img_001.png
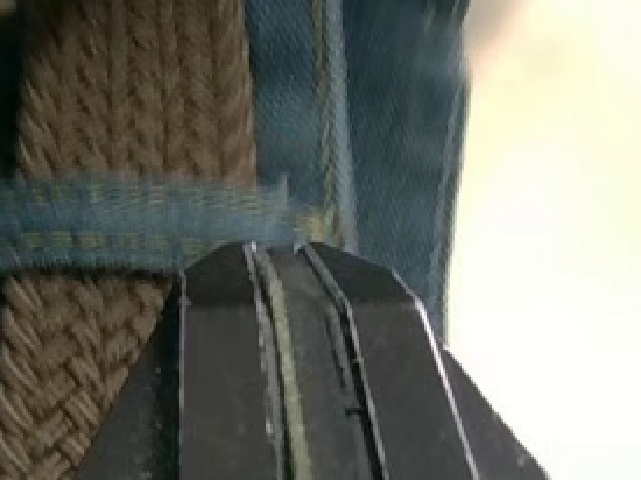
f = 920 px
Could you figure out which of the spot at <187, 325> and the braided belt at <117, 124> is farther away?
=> braided belt at <117, 124>
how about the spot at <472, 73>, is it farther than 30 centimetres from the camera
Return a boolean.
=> False
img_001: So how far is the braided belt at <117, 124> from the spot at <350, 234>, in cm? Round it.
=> 4
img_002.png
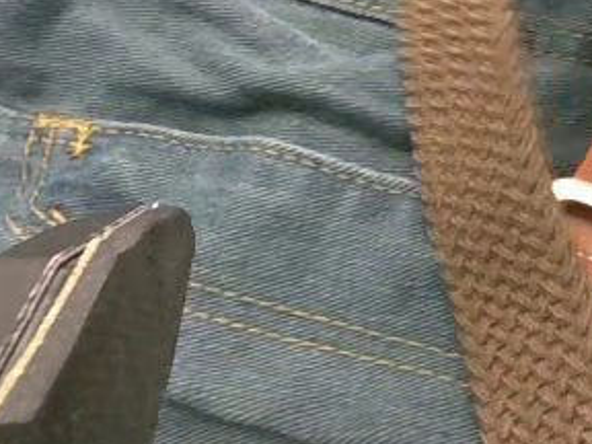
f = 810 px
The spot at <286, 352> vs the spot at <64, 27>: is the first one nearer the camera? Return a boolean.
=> True
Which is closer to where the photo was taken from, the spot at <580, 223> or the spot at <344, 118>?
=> spot at <580, 223>
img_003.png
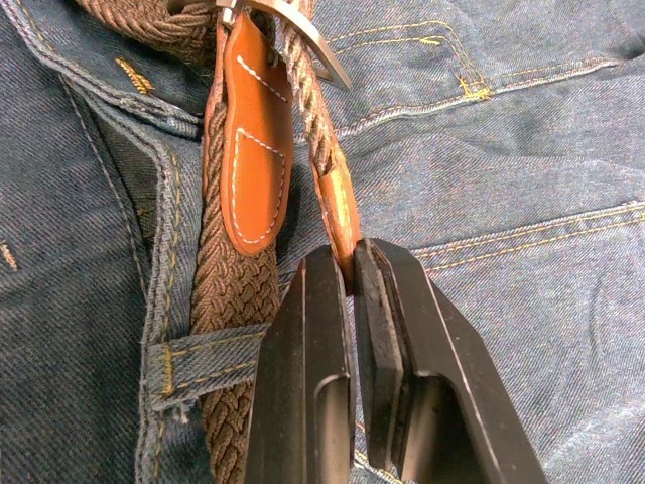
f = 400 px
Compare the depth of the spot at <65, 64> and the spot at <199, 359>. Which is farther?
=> spot at <65, 64>
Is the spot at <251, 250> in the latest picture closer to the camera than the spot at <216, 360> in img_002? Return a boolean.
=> True
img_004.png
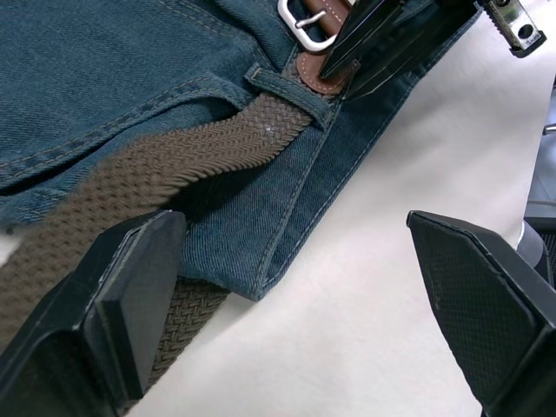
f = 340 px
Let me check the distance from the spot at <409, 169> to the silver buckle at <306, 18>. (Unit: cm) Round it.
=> 11
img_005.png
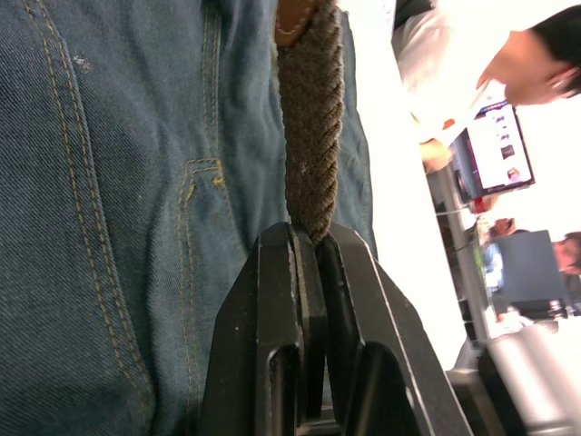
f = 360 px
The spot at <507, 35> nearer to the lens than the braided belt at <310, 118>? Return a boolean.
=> False
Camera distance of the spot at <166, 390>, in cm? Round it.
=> 15
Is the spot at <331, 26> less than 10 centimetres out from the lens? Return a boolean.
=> True
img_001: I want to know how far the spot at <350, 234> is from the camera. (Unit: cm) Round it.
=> 12
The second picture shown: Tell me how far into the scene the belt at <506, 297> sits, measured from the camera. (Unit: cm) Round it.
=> 15
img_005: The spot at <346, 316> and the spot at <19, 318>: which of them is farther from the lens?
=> spot at <19, 318>
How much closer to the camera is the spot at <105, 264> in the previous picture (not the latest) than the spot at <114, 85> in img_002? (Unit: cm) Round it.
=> 13
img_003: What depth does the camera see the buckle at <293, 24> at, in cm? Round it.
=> 10
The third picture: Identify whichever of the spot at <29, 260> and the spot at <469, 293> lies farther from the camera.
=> spot at <469, 293>
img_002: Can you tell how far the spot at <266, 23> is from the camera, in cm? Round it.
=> 20
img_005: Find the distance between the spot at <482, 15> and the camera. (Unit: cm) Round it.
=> 85
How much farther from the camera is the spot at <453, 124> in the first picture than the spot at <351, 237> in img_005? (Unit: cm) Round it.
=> 8
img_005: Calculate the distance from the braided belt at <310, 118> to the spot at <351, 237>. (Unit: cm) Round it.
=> 3
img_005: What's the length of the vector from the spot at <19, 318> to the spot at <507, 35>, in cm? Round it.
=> 108
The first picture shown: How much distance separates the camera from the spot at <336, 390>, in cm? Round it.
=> 7
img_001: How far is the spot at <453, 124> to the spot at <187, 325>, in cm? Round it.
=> 10
